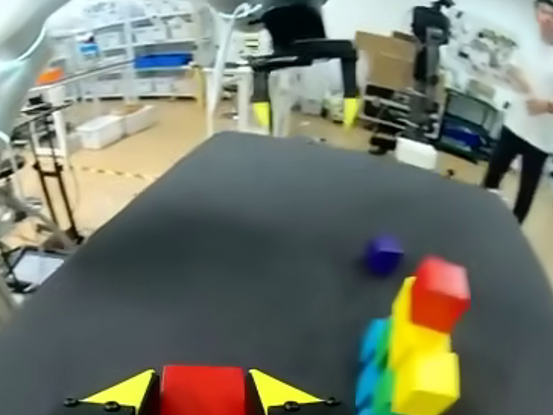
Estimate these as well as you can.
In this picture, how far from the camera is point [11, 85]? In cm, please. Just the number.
43.6
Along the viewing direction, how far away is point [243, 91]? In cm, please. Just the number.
286.3
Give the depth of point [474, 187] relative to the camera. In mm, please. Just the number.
619
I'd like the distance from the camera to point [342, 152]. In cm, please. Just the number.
66.1
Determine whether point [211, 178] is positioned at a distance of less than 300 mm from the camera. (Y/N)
N.
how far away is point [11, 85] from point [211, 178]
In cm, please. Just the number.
45.1
